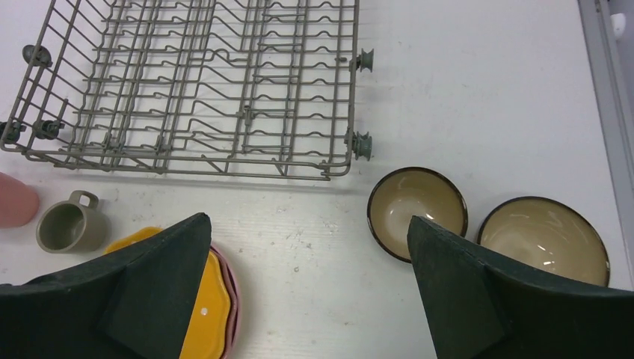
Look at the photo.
Check the distance from my fingertips to the grey-green cup.
[A] 36.8 in
[B] 8.4 in
[C] 4.0 in
[D] 17.6 in
[D] 17.6 in

Along the approach direction, how far is the bowl at pixel (534, 229) past the fingertips?
[A] 42.6 in
[B] 20.1 in
[C] 9.4 in
[D] 4.4 in
[D] 4.4 in

Based on this wrist cam shot, is the bowl at pixel (534, 229) left of where the TCP is now?
[A] No
[B] Yes
[A] No

